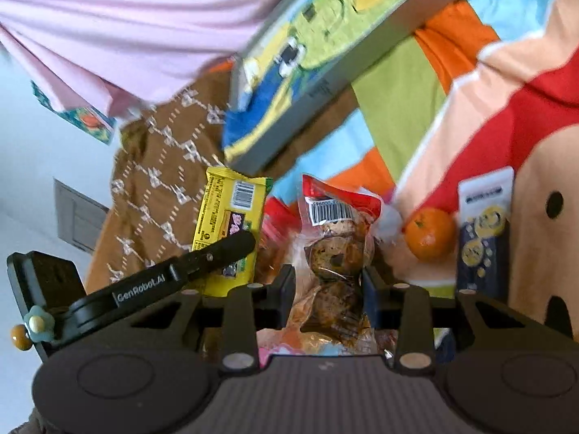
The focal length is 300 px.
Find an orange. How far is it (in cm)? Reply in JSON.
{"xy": [430, 233], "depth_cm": 19.0}
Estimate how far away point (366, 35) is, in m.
0.221
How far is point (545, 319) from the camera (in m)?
0.114
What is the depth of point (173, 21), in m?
0.427
